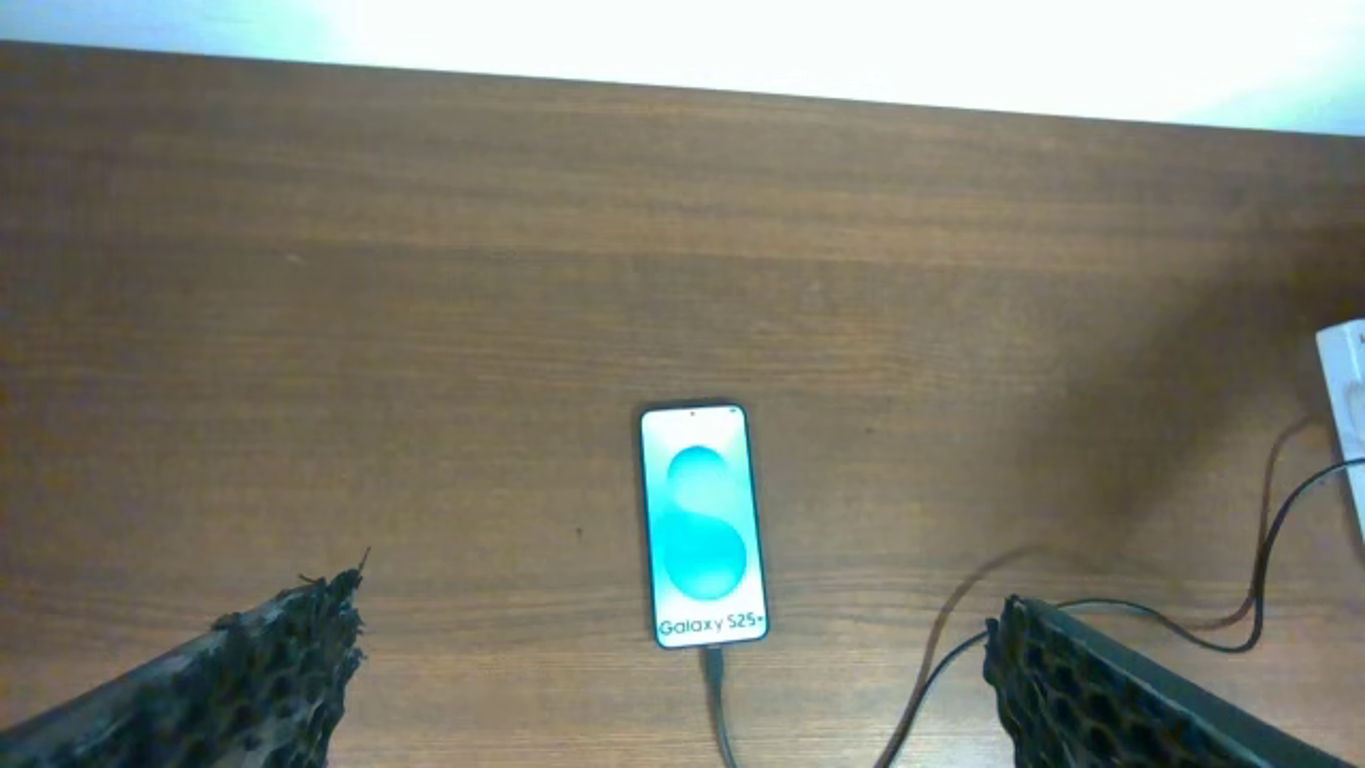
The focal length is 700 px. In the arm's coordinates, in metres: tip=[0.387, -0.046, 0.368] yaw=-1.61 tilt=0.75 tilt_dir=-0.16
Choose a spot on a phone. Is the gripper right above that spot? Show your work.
Phone: at (709, 589)
Where the gripper would land: (614, 596)
Error right in the image: about 0.062 m
Error up in the image: about 0.005 m
Image right, in the arm's axes = (cos(yaw), sin(yaw)) = (cos(-1.61), sin(-1.61)) = (-0.039, -0.999)
Image up, in the arm's axes = (-sin(yaw), cos(yaw)) = (0.999, -0.039)
Move = error right * image right + error up * image up = 0.062 * (-0.039, -0.999) + 0.005 * (0.999, -0.039) = (0.003, -0.062) m
Goal = tip + move = (0.387, -0.046) + (0.003, -0.062) = (0.390, -0.108) m
Distance to move = sqrt(0.003^2 + (-0.062)^2) = 0.062 m
Lined up (within 0.02 m)? 0.062 >= 0.02, so no
